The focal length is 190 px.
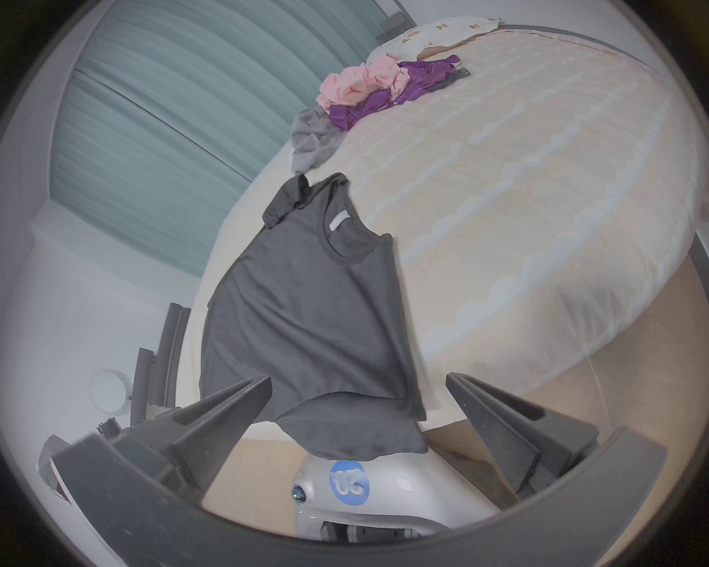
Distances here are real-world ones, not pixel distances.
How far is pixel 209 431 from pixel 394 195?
24.6 centimetres

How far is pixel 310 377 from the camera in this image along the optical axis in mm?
179

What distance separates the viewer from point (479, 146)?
156 mm

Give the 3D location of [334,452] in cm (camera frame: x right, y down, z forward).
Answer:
(-2.0, 17.5, 15.8)

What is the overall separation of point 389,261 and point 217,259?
95.4 centimetres

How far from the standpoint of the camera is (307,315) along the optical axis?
0.731ft

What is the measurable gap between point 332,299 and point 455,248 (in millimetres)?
132

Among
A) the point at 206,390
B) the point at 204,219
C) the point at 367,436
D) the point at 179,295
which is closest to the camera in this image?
the point at 367,436

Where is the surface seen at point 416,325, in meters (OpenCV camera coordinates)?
(0.049, 0.032, 0.142)

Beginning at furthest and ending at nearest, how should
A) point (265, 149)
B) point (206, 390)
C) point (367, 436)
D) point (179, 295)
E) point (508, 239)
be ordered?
1. point (179, 295)
2. point (265, 149)
3. point (206, 390)
4. point (367, 436)
5. point (508, 239)

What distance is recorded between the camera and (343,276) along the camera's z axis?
20.9 centimetres

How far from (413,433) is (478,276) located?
13.4 cm

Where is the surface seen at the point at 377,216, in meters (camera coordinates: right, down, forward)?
(0.028, -0.078, 0.214)

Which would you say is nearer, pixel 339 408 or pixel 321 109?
pixel 339 408

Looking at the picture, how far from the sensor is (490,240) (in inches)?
4.92

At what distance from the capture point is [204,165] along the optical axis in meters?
1.196

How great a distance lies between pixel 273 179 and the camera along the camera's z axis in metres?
0.675

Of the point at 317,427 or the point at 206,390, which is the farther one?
the point at 206,390

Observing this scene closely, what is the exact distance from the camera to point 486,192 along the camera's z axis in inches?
5.49

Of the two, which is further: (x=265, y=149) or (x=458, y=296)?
(x=265, y=149)

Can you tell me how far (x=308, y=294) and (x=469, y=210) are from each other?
19.8 centimetres

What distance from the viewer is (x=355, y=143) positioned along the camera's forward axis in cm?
34.3

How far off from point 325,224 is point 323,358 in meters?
0.187
